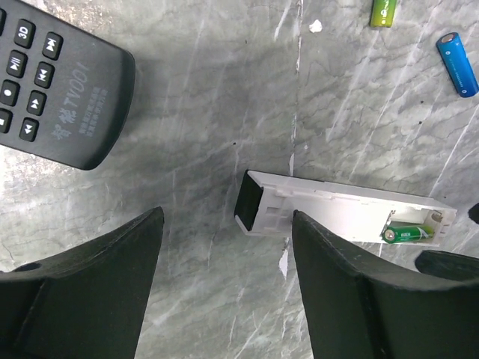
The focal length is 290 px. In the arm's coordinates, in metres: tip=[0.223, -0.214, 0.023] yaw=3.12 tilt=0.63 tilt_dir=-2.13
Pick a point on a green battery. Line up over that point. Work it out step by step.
Green battery: at (408, 233)
Spot straight below the gripper: (218, 204)
Gap right in the picture ≈ 0.113 m
Gap up in the picture ≈ -0.023 m
Picture right, in the arm's axes = (cos(yaw), sin(yaw)) = (cos(3.12), sin(3.12)) = (-1.000, 0.022)
Picture up, in the arm's axes = (-sin(yaw), cos(yaw)) = (-0.022, -1.000)
Move = gap right × picture right + gap up × picture up = 0.113 × (-1.000, 0.022) + (-0.023) × (-0.022, -1.000) = (-0.112, 0.025) m
New position = tip + move = (0.223, -0.214) + (-0.112, 0.025) = (0.111, -0.189) m
Length of the move = √((-0.112)² + 0.025²) = 0.115 m
Already lined up (within 0.02 m)? 0.115 ≥ 0.02, so no
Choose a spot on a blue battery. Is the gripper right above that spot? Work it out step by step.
Blue battery: at (450, 44)
Spot straight below the gripper: (218, 204)
Gap right in the picture ≈ 0.132 m
Gap up in the picture ≈ 0.086 m
Picture right, in the arm's axes = (cos(yaw), sin(yaw)) = (cos(3.12), sin(3.12)) = (-1.000, 0.022)
Picture up, in the arm's axes = (-sin(yaw), cos(yaw)) = (-0.022, -1.000)
Move = gap right × picture right + gap up × picture up = 0.132 × (-1.000, 0.022) + 0.086 × (-0.022, -1.000) = (-0.134, -0.083) m
New position = tip + move = (0.223, -0.214) + (-0.134, -0.083) = (0.089, -0.297) m
Length of the move = √((-0.134)² + (-0.083)²) = 0.158 m
Lined up (within 0.02 m)? 0.158 ≥ 0.02, so no
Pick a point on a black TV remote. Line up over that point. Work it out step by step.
Black TV remote: at (67, 81)
Spot straight below the gripper: (218, 204)
Gap right in the picture ≈ -0.059 m
Gap up in the picture ≈ 0.066 m
Picture right, in the arm's axes = (cos(yaw), sin(yaw)) = (cos(3.12), sin(3.12)) = (-1.000, 0.022)
Picture up, in the arm's axes = (-sin(yaw), cos(yaw)) = (-0.022, -1.000)
Move = gap right × picture right + gap up × picture up = -0.059 × (-1.000, 0.022) + 0.066 × (-0.022, -1.000) = (0.058, -0.067) m
New position = tip + move = (0.223, -0.214) + (0.058, -0.067) = (0.281, -0.281) m
Length of the move = √(0.058² + (-0.067)²) = 0.089 m
Already lined up (within 0.02 m)? 0.089 ≥ 0.02, so no
